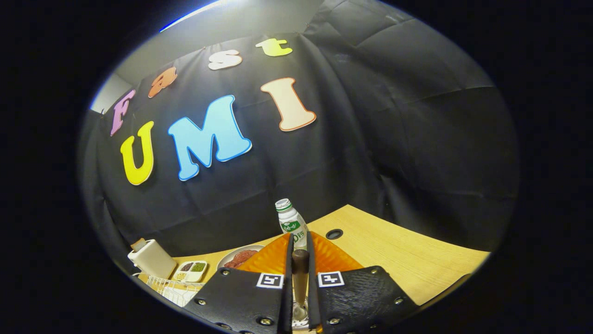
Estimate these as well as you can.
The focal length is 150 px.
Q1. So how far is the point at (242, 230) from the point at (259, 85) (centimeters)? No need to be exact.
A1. 69

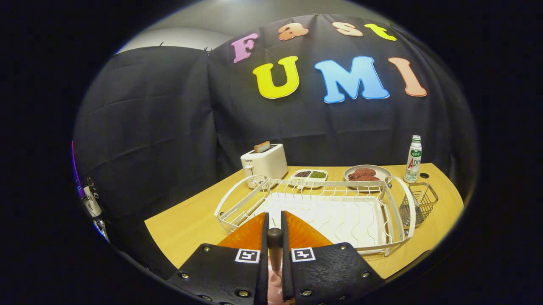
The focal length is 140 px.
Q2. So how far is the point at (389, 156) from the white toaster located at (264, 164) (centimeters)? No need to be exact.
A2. 62

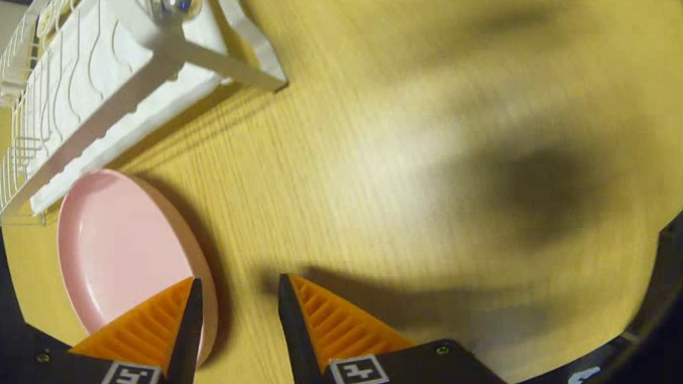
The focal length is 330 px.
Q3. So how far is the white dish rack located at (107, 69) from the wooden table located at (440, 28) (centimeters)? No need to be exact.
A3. 28

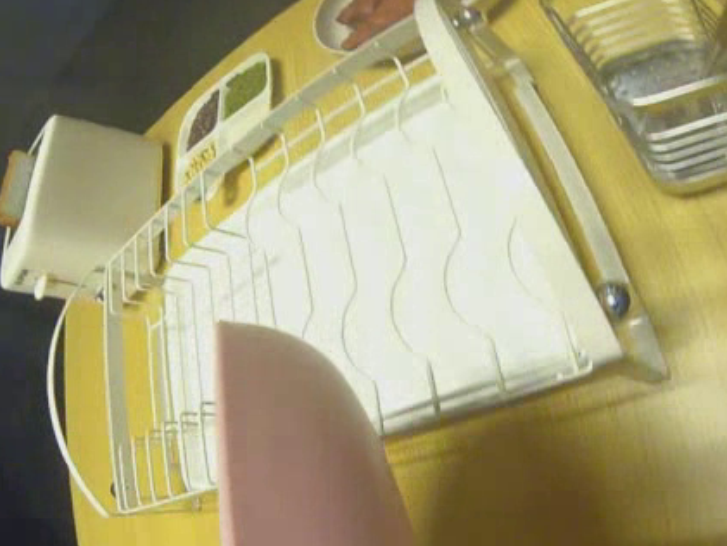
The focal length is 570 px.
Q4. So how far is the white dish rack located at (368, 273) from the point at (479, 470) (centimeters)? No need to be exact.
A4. 16

